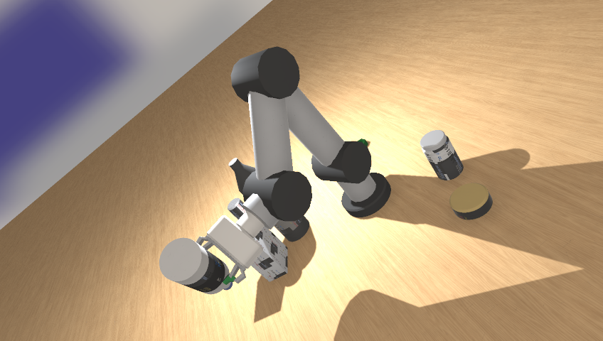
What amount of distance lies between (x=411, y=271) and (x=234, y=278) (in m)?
0.383

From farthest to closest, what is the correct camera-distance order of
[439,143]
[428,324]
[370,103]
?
[370,103] > [439,143] > [428,324]

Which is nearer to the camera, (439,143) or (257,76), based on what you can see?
(257,76)

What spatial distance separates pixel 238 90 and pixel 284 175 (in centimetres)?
23.3

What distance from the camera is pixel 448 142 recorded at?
91.4cm

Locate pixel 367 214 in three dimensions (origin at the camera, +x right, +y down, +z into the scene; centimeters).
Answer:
(17.8, 11.9, 104.5)

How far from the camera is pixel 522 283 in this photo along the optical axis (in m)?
0.692

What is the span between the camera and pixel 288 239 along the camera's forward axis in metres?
1.170

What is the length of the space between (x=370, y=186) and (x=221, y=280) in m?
0.470

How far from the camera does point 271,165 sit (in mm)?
829

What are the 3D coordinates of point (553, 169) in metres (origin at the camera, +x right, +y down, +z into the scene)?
(0.534, -0.002, 0.817)

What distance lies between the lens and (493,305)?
2.277 feet

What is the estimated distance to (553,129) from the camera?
0.890 metres

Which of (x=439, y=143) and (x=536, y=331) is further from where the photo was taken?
(x=439, y=143)

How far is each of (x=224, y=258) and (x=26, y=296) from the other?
178.7cm

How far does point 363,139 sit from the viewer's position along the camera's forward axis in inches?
51.20

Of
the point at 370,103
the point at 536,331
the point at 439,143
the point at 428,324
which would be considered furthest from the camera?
the point at 370,103

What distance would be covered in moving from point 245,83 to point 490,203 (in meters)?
0.591

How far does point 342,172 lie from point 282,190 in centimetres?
21.0

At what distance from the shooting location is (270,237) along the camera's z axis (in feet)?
3.612

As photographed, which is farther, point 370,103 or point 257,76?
point 370,103

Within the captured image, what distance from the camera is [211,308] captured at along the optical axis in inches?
46.27

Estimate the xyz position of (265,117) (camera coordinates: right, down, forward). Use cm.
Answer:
(-7.7, -11.4, 83.0)
